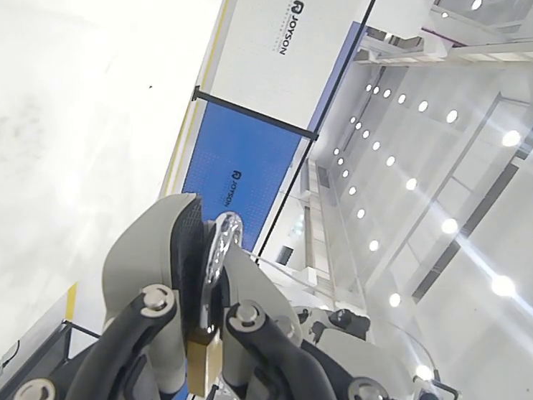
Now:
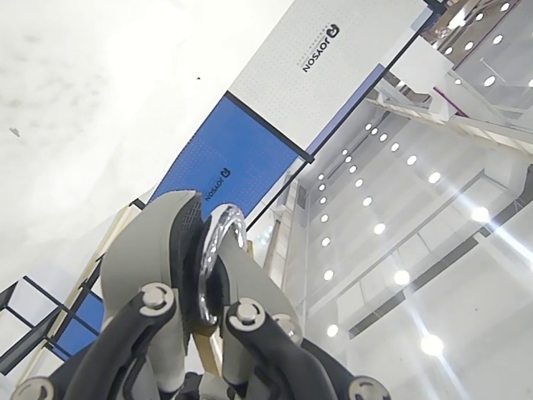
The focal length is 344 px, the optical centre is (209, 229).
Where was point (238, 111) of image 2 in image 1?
[229, 112]
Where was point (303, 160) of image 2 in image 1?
[308, 139]
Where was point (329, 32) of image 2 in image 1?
[294, 9]
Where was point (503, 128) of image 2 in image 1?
[505, 45]
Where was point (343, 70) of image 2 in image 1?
[321, 40]
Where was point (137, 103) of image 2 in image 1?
[89, 123]
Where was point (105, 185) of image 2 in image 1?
[94, 208]
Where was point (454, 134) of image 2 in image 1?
[458, 67]
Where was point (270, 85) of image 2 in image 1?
[255, 79]
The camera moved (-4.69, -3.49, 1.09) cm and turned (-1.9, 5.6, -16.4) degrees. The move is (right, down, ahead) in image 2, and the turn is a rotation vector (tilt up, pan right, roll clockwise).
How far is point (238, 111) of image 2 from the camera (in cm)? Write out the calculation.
Same point in image 1: (229, 112)
Lens distortion: small
Corrected for the turn = (229, 112) rotated by (1.9, -5.6, 16.4) degrees = (230, 106)
Parallax in x = 230 - 238 = -8 px, too small to triangulate
Estimated depth ≈ 328.6 cm
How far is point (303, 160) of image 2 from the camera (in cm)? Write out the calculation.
Same point in image 1: (308, 139)
Lens distortion: small
Corrected for the turn = (308, 139) rotated by (1.9, -5.6, 16.4) degrees = (296, 156)
Parallax in x = 296 - 303 = -7 px, too small to triangulate
Estimated depth ≈ 331.0 cm
